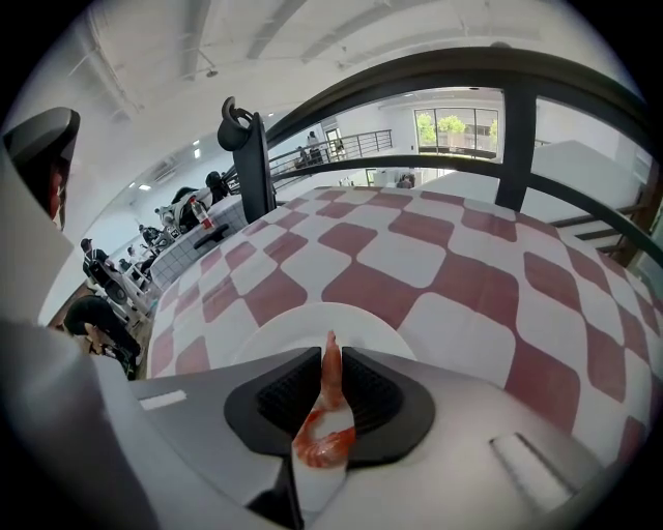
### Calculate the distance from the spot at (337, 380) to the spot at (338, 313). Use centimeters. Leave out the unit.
5.1

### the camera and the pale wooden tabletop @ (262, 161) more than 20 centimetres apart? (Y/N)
not found

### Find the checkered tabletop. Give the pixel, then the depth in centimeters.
(436, 280), 13.0 centimetres

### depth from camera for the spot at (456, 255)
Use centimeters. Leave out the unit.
14.2

